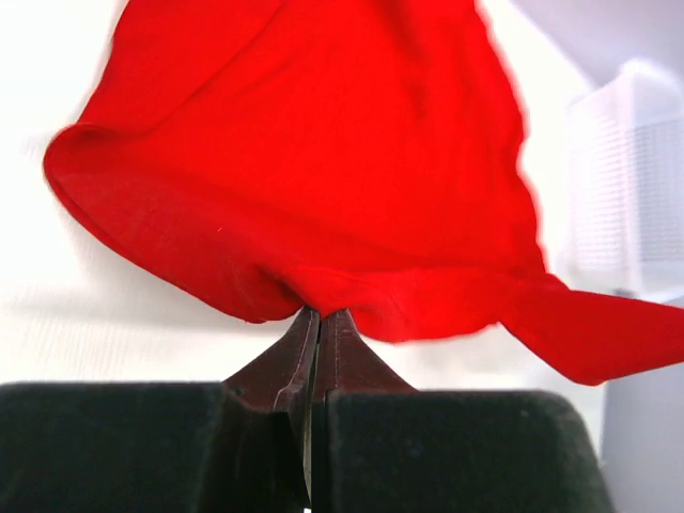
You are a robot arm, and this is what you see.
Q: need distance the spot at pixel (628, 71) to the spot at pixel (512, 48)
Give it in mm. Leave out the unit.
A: 173
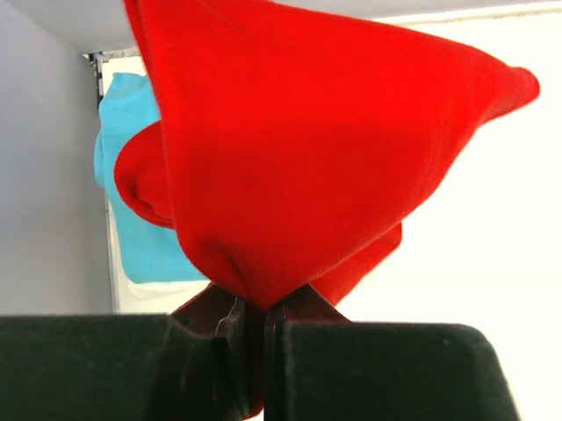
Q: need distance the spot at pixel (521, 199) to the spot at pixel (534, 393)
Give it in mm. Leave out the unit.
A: 225
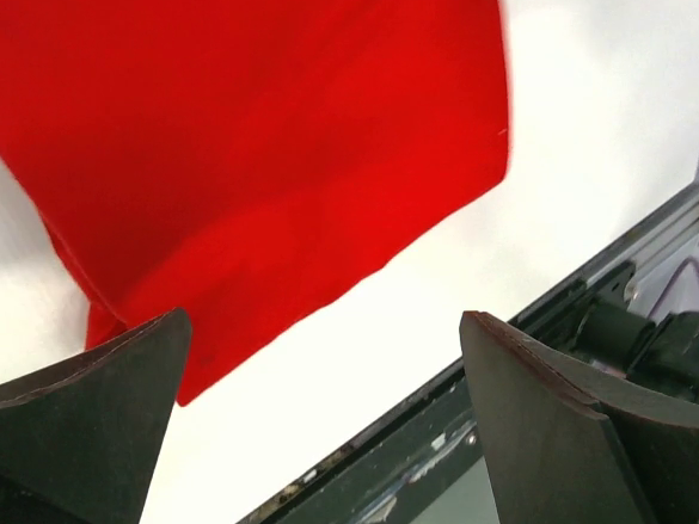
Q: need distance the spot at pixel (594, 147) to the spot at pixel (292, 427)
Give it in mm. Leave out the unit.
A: 339
